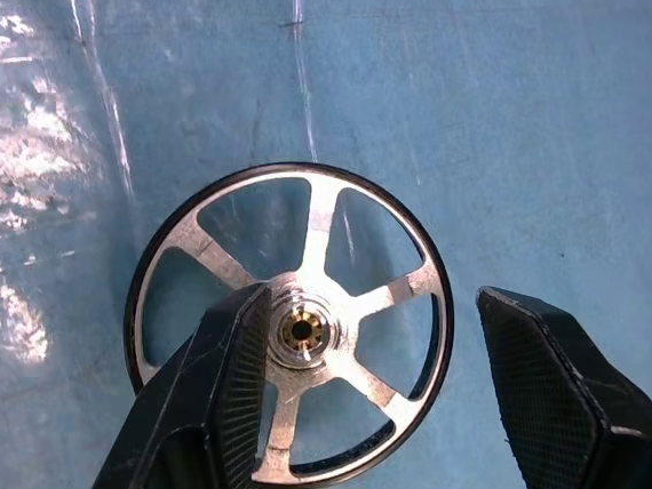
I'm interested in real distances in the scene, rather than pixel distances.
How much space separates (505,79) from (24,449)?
0.200 metres

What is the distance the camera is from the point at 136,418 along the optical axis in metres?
0.064

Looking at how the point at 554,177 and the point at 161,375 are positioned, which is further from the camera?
the point at 554,177

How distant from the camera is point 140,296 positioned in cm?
10.5

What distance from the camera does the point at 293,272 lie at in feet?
0.354

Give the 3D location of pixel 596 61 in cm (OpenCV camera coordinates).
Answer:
(12.8, -8.7, 21.4)

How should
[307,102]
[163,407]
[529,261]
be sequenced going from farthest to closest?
[529,261] > [307,102] > [163,407]

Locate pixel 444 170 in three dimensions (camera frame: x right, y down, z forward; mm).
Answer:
(43, -27, 165)

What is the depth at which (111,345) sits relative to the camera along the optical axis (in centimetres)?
11.3

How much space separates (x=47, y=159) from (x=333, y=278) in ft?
0.277

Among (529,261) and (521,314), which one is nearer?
(521,314)

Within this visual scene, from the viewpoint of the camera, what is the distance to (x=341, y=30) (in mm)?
146

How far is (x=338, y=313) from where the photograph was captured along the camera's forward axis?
0.108m

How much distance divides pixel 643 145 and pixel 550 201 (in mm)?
82

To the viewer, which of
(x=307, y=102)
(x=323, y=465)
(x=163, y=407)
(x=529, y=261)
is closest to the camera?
(x=163, y=407)

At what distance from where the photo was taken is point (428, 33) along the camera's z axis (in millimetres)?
165

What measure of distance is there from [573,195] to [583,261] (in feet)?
0.099

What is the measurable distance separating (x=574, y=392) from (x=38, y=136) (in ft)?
0.404

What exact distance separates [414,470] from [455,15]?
0.550ft

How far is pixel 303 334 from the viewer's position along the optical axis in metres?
0.107

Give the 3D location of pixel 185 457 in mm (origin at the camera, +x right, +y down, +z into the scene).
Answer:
(-19, 29, 61)

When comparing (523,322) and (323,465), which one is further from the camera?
(323,465)

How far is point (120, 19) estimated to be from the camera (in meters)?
0.116
